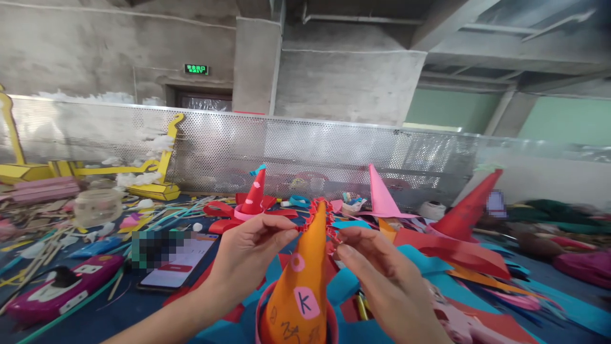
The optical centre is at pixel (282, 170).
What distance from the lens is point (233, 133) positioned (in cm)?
70.9

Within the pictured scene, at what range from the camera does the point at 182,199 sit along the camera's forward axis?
0.658 m

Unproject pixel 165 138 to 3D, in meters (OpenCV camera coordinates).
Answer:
(-0.454, -0.165, 0.582)

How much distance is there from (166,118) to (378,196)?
3.199 ft

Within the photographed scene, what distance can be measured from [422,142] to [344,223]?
58.9cm

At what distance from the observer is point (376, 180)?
61.3cm

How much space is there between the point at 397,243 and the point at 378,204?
0.186m

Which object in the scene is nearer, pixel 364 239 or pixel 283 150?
pixel 364 239

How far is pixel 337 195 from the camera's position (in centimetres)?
76.9

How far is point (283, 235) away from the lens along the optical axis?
0.174m

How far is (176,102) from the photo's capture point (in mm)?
2222

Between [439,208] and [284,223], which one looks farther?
[439,208]

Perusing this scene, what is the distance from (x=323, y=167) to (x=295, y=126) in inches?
11.60

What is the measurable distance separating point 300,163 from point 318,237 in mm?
595

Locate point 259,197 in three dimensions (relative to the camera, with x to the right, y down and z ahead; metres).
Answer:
(-0.077, 0.121, 0.508)

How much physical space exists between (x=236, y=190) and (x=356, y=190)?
2.005ft

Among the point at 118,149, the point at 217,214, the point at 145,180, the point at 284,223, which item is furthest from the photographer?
the point at 118,149

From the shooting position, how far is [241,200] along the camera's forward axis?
60.0 cm

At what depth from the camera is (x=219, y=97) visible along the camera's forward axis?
6.979 ft

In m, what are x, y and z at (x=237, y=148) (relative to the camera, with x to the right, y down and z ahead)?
(-0.223, -0.148, 0.747)

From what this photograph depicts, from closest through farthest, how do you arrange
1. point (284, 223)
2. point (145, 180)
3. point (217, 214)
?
point (284, 223), point (217, 214), point (145, 180)

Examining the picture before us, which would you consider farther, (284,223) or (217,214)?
(217,214)

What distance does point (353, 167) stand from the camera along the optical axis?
0.702 metres
